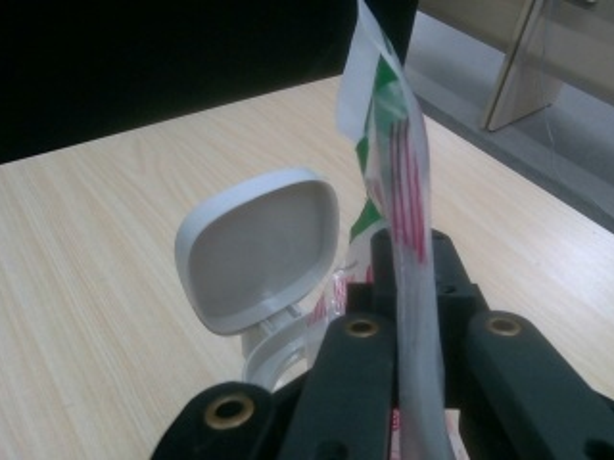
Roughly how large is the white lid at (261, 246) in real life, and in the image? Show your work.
Real size ≈ 7.5 cm
Edges: (183, 285), (336, 209)
Size in the image = √((336 − 183)² + (285 − 209)²) = 171 px
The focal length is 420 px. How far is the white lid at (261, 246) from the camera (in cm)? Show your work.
Depth = focal length × real size / size in the image = 420 × 7.5 / 171 = 18.4 cm
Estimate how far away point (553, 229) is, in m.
0.449
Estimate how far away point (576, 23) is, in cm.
140.9
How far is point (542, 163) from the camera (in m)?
1.730
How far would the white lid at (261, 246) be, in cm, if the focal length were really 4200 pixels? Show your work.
Depth = focal length × real size / size in the image = 4200 × 7.5 / 171 = 184.2 cm
